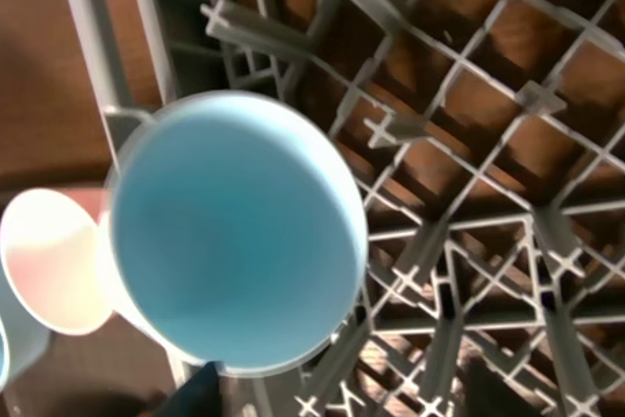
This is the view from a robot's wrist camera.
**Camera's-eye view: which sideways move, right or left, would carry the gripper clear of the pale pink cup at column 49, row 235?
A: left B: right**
B

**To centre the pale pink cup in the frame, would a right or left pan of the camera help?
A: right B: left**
B

